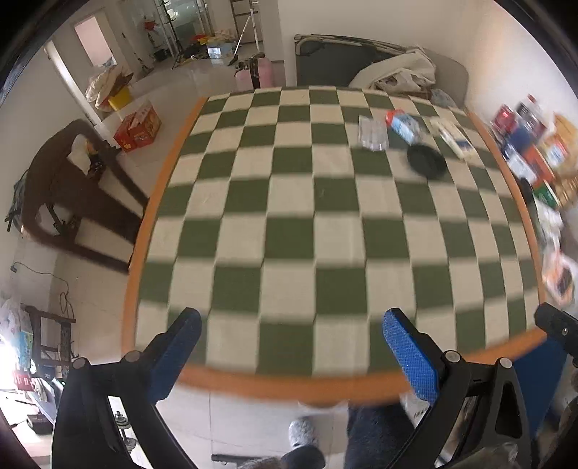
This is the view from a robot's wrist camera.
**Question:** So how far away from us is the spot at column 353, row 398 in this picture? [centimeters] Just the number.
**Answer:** 24.3

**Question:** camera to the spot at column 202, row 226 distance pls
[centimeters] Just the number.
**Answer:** 35.9

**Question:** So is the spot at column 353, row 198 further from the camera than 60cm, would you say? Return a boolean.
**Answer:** false

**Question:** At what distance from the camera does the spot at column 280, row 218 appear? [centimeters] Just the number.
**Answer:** 35.5

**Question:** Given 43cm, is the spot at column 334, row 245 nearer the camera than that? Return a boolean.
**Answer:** true

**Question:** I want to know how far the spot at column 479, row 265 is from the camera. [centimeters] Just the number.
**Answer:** 29.7

